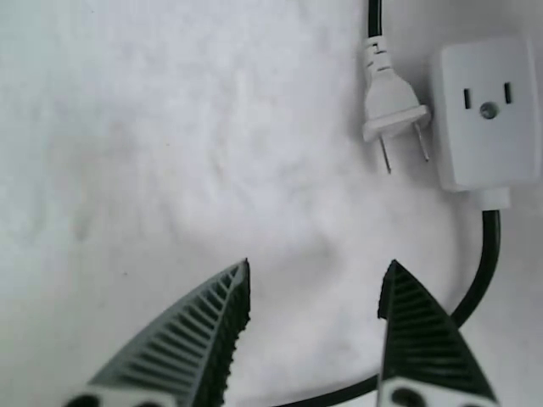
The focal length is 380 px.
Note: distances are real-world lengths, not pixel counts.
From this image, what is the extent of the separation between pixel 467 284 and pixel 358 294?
3.6 cm

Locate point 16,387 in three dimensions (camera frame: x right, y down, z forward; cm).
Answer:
(-10.0, 7.6, 15.5)

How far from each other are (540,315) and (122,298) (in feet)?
0.480

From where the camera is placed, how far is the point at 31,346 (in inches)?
6.10

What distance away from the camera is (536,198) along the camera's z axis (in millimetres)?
126

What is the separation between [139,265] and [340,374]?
0.273ft

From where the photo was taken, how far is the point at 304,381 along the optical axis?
0.137 m

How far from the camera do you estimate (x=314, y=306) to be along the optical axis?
13.7cm

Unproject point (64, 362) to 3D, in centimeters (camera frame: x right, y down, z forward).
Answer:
(-7.8, 6.5, 15.3)

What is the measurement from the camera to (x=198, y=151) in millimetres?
144

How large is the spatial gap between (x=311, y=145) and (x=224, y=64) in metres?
0.044

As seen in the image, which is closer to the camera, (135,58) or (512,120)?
(512,120)

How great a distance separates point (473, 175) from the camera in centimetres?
11.5

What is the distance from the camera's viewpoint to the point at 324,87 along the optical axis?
0.136 metres

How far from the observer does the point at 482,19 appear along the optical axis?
127mm

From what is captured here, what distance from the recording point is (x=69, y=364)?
152mm

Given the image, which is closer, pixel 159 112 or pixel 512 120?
pixel 512 120

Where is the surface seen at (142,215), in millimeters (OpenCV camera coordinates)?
(-46, 7, 147)

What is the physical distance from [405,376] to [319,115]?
8.7 centimetres

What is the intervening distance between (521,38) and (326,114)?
6.0cm
